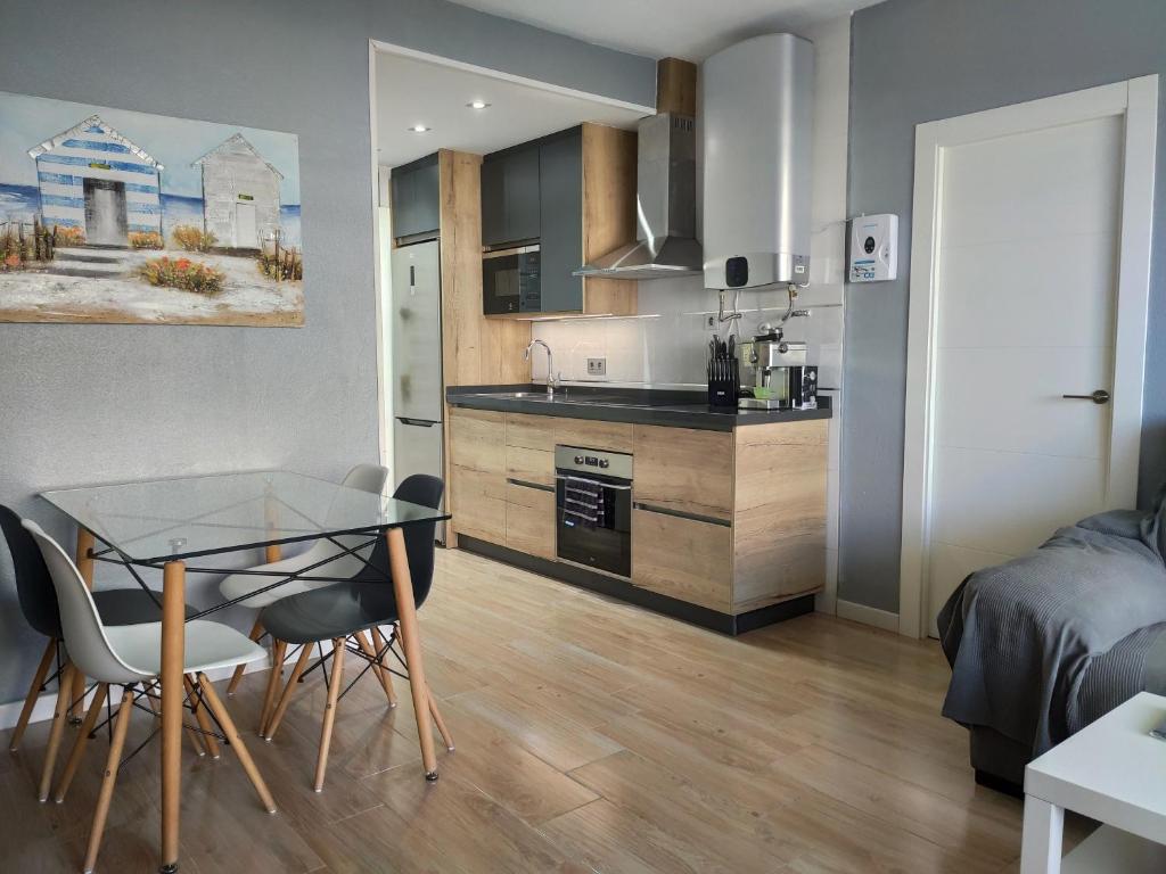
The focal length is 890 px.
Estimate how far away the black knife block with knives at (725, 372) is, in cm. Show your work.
Endpoints: (721, 338), (723, 408)
Actual span: about 32.8 cm
Span in the image = sqrt((723 - 721)^2 + (408 - 338)^2) = 70 px
Depth = focal length * actual span / span in the image = 890 * 32.8 / 70 = 417.0 cm
